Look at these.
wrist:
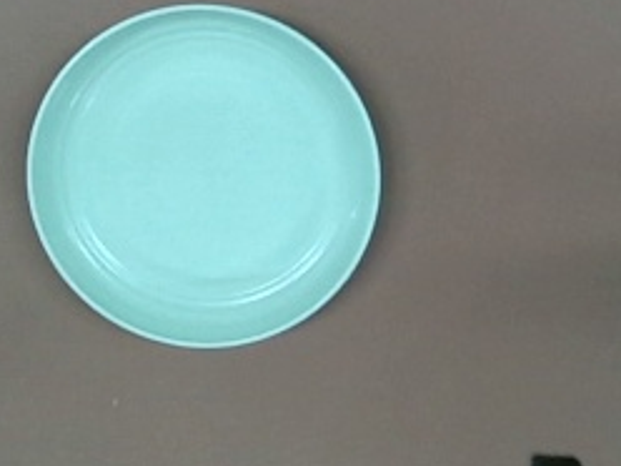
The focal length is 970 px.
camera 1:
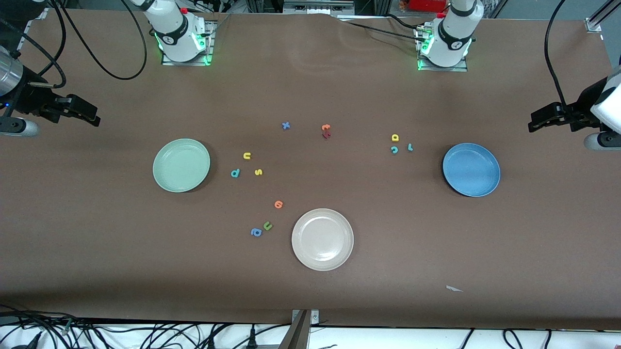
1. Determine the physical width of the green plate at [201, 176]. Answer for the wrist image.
20.0 centimeters
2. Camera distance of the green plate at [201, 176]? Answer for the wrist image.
The depth is 56.5 centimeters.
